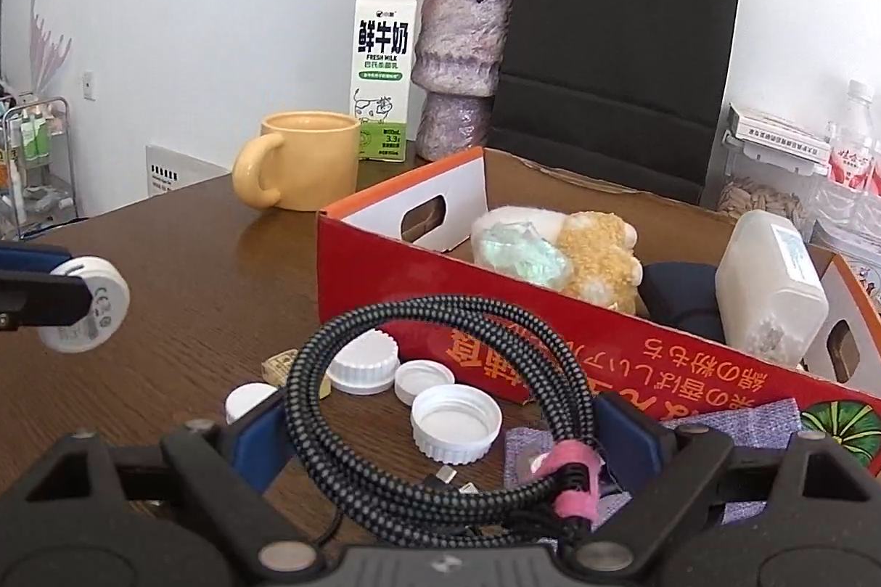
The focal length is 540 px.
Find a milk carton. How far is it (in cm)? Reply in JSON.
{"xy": [384, 6], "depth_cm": 57.8}
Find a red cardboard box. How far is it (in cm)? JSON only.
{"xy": [853, 403], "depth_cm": 18.7}
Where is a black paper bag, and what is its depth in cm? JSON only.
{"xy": [615, 66], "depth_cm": 53.1}
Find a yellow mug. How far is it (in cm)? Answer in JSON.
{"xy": [304, 157], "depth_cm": 45.6}
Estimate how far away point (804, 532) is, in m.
0.052
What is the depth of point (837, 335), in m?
0.306
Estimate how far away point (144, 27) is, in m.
1.084
